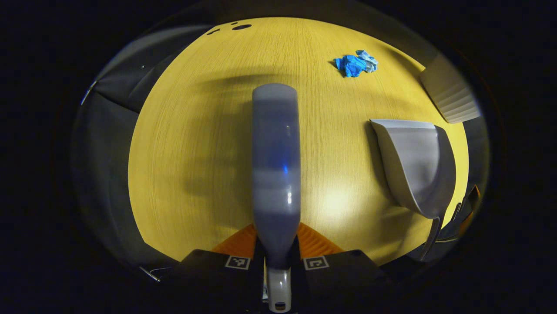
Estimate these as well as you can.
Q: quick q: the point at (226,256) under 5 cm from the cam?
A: nope
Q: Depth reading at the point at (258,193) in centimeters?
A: Roughly 9.9 cm from the viewpoint.
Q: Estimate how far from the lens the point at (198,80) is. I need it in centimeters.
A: I'd estimate 15.6 cm.
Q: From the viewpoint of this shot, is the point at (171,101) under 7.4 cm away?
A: nope
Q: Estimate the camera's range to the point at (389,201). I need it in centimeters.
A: Around 13.4 cm.
